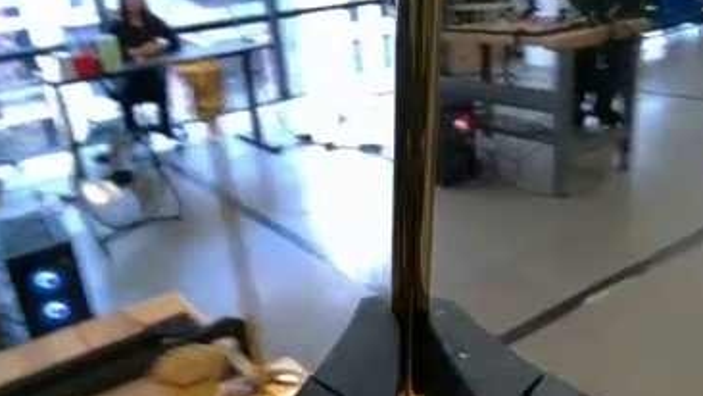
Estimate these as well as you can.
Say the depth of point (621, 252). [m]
About 2.6 metres
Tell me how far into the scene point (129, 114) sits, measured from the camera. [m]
About 4.5 metres
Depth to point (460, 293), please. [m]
About 2.5 metres
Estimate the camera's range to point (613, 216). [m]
About 3.0 metres
